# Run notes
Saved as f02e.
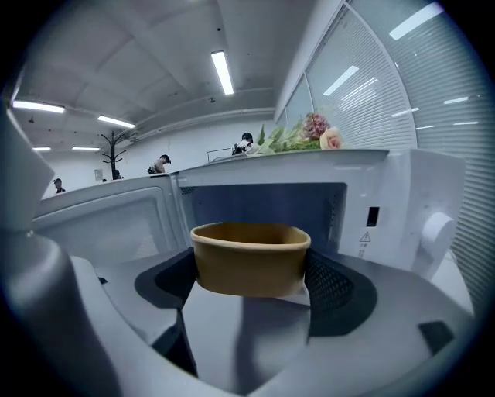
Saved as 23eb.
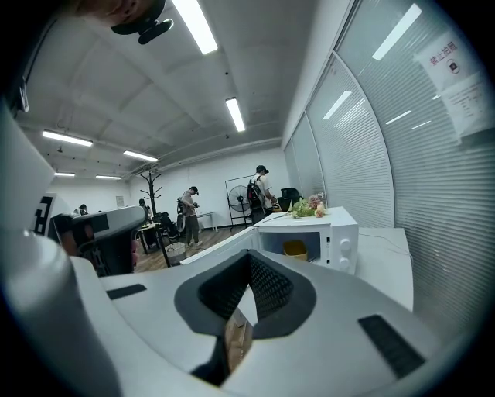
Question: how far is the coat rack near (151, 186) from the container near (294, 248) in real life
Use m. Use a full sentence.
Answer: The segment joining the container near (294, 248) and the coat rack near (151, 186) has a length of 2.21m.

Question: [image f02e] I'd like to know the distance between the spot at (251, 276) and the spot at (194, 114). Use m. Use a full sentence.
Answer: Taking depth into account, the spot at (251, 276) and the spot at (194, 114) are 4.94m apart.

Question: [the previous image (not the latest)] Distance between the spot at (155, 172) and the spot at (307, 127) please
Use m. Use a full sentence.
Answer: The segment joining the spot at (155, 172) and the spot at (307, 127) has a length of 3.30m.

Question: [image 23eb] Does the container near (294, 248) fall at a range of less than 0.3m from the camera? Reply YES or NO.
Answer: NO

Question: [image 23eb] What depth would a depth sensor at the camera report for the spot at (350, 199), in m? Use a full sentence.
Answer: The range from the camera to the spot at (350, 199) is 1.23m.

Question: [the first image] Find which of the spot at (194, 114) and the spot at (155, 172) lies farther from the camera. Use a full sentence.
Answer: For the spot at (194, 114) versus the spot at (155, 172), the deeper object is the spot at (194, 114).

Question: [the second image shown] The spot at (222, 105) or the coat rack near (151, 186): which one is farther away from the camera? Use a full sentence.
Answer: Comparing the spot at (222, 105) with the coat rack near (151, 186), the object at greater depth is the spot at (222, 105).

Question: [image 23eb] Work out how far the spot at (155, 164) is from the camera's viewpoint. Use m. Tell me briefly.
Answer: The depth of the spot at (155, 164) is 4.77m.

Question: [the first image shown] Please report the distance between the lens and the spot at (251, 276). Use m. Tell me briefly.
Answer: Measured from the camera, the spot at (251, 276) is 0.07m away.

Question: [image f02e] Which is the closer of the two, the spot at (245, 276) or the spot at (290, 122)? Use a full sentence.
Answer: Of the spot at (245, 276) and the spot at (290, 122), the shallower in depth is the spot at (245, 276).

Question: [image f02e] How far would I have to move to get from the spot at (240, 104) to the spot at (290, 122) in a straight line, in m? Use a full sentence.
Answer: Measured point to point, the spot at (240, 104) and the spot at (290, 122) are 2.20m apart.

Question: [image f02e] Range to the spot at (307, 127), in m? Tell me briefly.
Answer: From the lens, the spot at (307, 127) is about 0.22m away.

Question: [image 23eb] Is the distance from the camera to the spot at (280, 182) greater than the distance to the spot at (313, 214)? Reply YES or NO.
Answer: YES

